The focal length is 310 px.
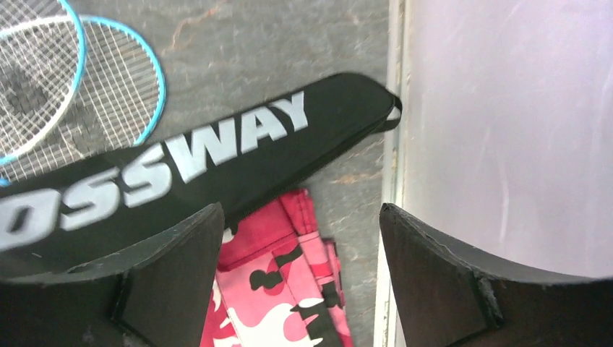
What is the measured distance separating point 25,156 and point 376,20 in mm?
464

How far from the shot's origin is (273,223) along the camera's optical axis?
0.36 metres

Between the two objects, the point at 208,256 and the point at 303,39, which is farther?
the point at 303,39

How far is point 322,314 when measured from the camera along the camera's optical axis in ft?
1.18

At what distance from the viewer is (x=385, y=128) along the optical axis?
0.37 m

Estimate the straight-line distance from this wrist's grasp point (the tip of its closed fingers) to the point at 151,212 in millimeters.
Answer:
156

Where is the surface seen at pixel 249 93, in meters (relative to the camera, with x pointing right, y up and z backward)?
(-0.070, 0.102, -0.393)

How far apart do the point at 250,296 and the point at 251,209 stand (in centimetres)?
13.0

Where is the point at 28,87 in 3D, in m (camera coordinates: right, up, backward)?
(-0.327, 0.103, -0.366)

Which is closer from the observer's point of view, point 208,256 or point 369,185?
point 208,256

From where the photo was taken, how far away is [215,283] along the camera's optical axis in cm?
35.5

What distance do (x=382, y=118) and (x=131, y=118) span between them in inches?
11.74

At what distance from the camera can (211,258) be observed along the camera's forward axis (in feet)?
0.42

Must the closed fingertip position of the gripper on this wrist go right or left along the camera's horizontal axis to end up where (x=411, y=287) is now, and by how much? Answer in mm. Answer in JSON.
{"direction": "right", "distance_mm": 38}

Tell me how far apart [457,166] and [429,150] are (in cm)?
6.1

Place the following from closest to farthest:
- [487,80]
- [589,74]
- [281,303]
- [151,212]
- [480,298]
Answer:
[480,298] < [589,74] < [151,212] < [487,80] < [281,303]

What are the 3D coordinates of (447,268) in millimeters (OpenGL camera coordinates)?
(37, -24, -80)

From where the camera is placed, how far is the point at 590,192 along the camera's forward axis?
17.8 centimetres

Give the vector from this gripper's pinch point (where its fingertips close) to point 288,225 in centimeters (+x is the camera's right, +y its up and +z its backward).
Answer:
(-1.8, -4.3, -21.3)

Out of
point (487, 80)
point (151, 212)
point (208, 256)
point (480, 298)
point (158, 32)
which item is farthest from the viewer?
point (158, 32)

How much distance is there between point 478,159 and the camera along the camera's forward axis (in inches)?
10.92

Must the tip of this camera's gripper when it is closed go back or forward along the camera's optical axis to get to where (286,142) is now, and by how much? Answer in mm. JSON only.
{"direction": "forward", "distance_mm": 151}

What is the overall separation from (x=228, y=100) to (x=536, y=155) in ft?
1.05

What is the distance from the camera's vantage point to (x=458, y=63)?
0.31m

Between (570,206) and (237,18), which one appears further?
(237,18)

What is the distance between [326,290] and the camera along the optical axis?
0.37 meters

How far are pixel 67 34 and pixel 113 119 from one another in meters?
0.12
